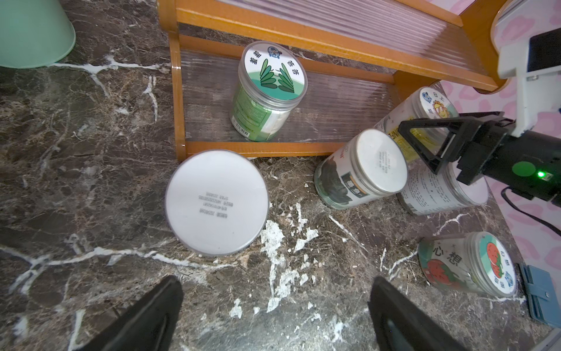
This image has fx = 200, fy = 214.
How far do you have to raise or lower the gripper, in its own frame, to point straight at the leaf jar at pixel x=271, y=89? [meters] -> up: 0.07
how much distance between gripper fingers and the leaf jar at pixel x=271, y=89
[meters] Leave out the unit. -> 0.18
